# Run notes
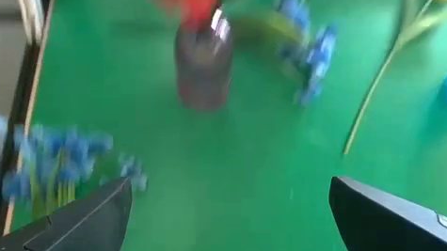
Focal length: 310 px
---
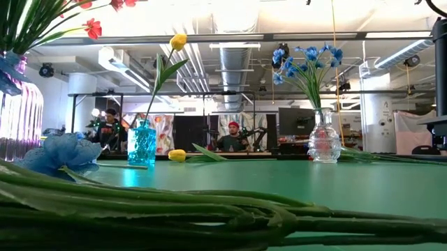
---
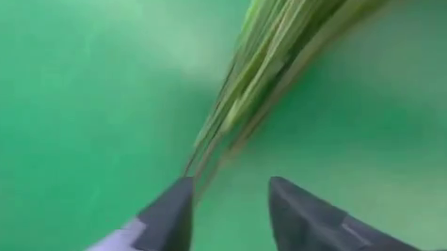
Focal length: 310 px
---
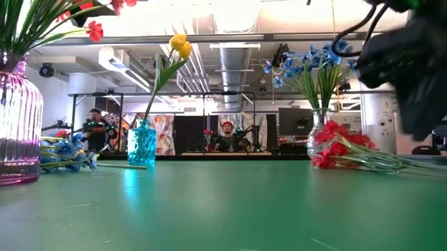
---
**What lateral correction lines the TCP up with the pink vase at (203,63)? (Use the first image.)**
left 1.6 centimeters

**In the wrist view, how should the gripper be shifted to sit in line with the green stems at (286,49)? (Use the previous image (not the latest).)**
right 2.4 centimeters, up 4.6 centimeters

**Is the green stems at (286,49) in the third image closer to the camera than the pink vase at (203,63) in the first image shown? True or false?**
true

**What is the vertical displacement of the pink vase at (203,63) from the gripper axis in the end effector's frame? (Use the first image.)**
up 2.0 centimeters

